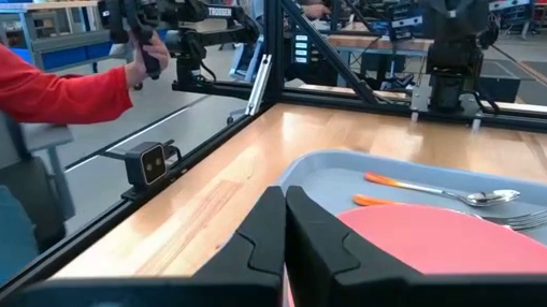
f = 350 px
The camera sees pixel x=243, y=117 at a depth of 69.7 centimeters.
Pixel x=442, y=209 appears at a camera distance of 37.2 centimeters.
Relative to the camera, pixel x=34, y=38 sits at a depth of 275.0 centimeters.
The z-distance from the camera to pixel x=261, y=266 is 6.1 centimeters.
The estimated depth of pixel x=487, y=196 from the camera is 41.1 centimeters.
